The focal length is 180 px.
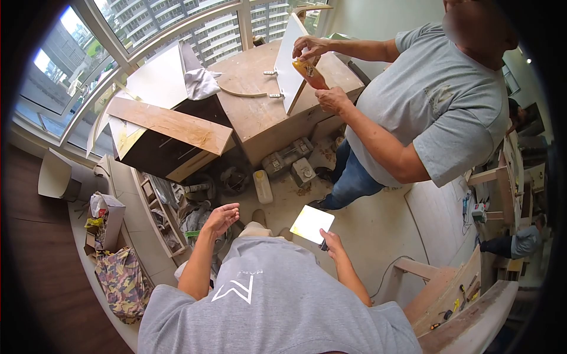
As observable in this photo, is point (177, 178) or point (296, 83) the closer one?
point (296, 83)

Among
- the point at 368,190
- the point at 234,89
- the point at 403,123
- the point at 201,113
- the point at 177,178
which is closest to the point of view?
the point at 403,123

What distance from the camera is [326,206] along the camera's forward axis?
1.27 m

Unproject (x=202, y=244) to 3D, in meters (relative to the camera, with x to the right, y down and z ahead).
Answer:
(-0.223, 0.163, 0.449)

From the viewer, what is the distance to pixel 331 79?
86.1 cm

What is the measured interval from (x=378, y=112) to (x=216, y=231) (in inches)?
22.84

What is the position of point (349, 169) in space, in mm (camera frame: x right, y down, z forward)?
(296, -72, 771)

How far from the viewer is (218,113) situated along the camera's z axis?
78.0cm

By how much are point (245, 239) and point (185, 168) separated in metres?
0.73

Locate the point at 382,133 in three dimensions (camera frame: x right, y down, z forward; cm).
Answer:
(24.7, -12.8, 38.5)

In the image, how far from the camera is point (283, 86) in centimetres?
82.3

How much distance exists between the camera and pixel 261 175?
1.17 m

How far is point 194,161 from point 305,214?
76.3 centimetres

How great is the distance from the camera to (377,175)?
0.61 m

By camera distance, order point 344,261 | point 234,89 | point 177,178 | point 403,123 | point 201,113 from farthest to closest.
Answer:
point 177,178, point 234,89, point 201,113, point 344,261, point 403,123

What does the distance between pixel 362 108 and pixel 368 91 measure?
0.06 m

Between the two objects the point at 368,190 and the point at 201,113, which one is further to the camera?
the point at 368,190

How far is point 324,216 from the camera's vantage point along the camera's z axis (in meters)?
0.70

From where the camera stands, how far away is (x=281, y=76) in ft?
2.67

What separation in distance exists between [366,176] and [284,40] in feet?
2.48

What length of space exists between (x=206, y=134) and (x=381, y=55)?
2.211ft

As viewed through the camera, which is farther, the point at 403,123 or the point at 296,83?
the point at 296,83

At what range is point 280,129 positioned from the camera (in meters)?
0.90
